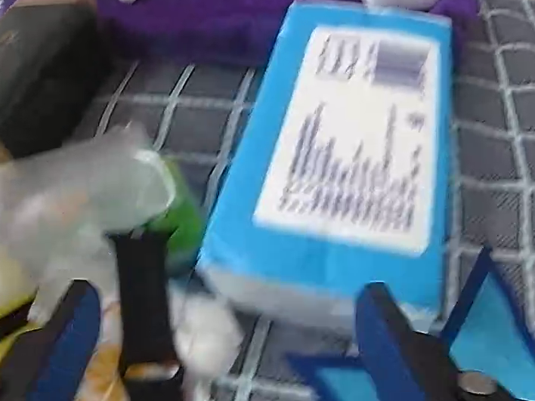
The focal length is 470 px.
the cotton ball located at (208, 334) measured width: 0.028 meters.
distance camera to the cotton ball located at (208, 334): 0.183 meters.
